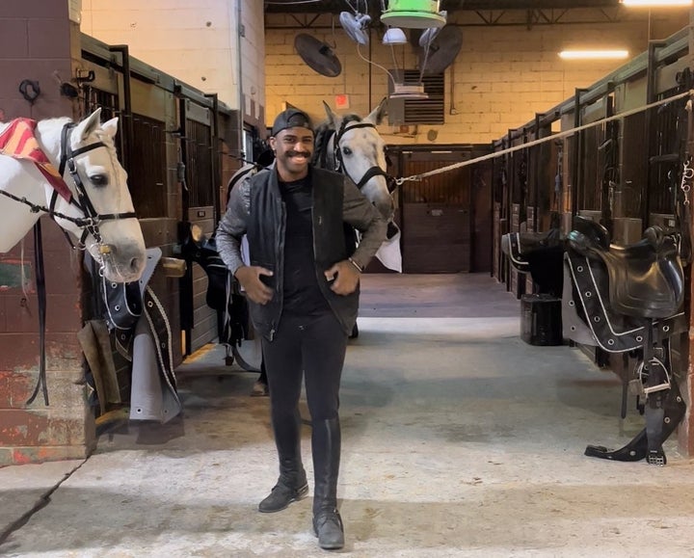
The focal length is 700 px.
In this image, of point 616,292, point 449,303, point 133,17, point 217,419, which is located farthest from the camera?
point 449,303

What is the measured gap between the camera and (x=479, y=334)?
6.29m

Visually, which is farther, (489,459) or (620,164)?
(620,164)

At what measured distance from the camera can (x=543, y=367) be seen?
503cm

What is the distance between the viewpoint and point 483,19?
38.7ft

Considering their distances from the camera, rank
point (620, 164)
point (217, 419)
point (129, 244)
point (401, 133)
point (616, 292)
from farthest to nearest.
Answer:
point (401, 133), point (620, 164), point (217, 419), point (616, 292), point (129, 244)

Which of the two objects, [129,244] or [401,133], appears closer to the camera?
[129,244]

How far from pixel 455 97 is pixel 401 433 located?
9.32 m

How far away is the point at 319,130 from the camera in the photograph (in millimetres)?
3832

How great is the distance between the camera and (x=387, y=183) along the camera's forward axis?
3945 mm

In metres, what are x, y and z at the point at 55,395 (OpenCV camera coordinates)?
(-1.36, 0.54, 3.25)

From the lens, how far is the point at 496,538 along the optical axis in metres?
2.47

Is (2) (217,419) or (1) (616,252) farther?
(2) (217,419)

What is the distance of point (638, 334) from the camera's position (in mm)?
3201

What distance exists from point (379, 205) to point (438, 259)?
8.91 meters

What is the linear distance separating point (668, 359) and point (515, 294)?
5.89 meters

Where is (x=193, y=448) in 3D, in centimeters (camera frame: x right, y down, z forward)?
(-76, 84, 344)

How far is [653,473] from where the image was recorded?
3033 mm

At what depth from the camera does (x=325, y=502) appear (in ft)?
8.02

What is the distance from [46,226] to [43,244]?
80mm

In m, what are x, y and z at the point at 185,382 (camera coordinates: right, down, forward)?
(-1.10, 0.70, 4.74)

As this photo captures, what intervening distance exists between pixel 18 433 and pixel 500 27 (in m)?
10.8

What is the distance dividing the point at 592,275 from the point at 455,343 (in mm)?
2778
